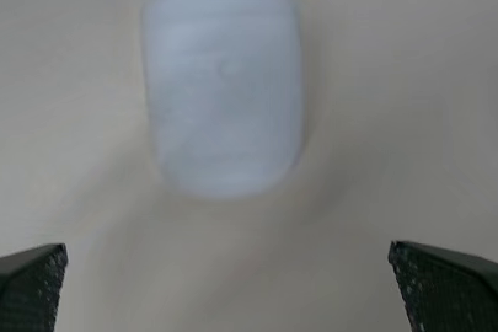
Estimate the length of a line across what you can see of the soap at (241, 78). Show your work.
Real size ~ 4.2 cm
Edge pixels: (145, 85), (302, 74)
Size in pixels = sqrt((302 - 145)**2 + (85 - 74)**2) = 157 px
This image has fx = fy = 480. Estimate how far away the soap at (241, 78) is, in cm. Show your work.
Depth = focal length * real size / size in pixels = 480 * 4.2 / 157 = 12.8 cm
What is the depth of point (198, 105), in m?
0.127
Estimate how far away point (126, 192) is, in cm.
13.6
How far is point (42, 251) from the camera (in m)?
0.094
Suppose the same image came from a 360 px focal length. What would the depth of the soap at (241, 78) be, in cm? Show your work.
Depth = focal length * real size / size in pixels = 360 * 4.2 / 157 = 9.6 cm
